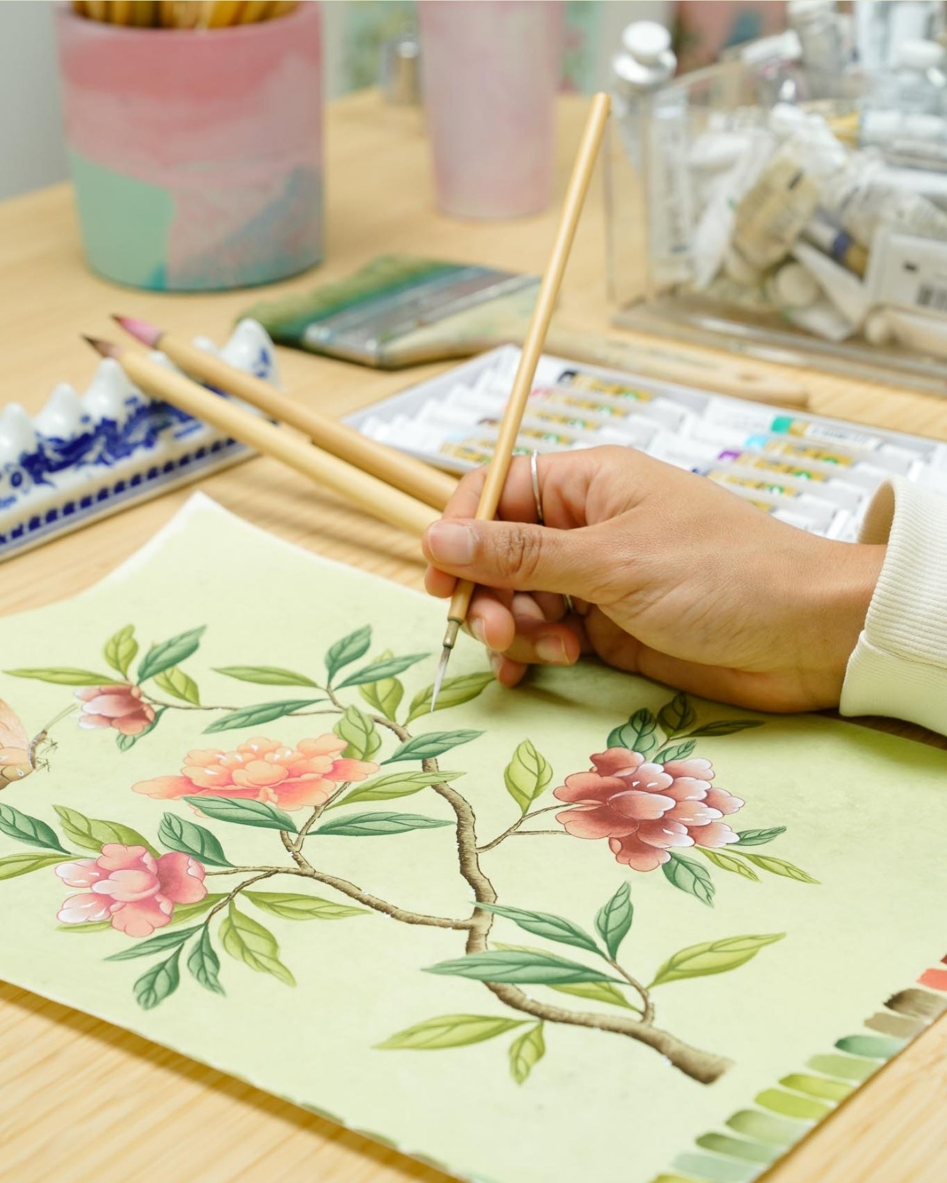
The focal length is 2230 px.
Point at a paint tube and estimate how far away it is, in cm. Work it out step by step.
Pixel: (836, 283)
Edges: (797, 243), (865, 316)
Size in the image = √((865 - 797)² + (316 - 243)²) = 100 px
True size ≈ 4.4 cm
Depth = focal length · true size / size in the image = 2230 · 4.4 / 100 = 98.1 cm
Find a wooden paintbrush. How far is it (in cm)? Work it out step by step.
Pixel: (526, 363)
Edges: (431, 709), (601, 94)
Size in the image = √((601 - 431)² + (709 - 94)²) = 638 px
True size ≈ 22.3 cm
Depth = focal length · true size / size in the image = 2230 · 22.3 / 638 = 77.9 cm
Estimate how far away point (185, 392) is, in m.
0.881
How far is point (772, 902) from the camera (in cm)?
65.0
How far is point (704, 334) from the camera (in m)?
1.029
